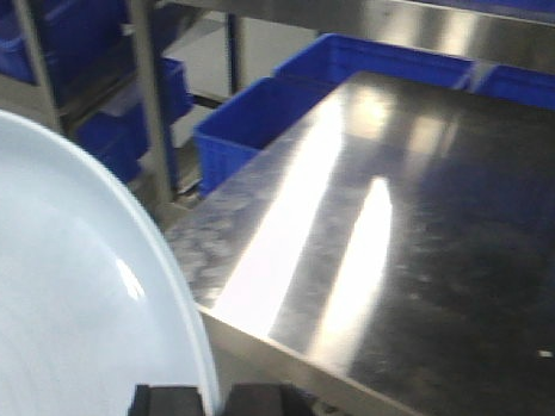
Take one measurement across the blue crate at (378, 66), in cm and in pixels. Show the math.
Actual size ≈ 49.1 cm
Endpoints: (296, 54), (467, 80)
Size in the image = √((467 − 296)² + (80 − 54)²) = 173 px
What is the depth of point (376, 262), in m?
0.53
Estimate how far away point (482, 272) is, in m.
0.52
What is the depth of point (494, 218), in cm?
57.0
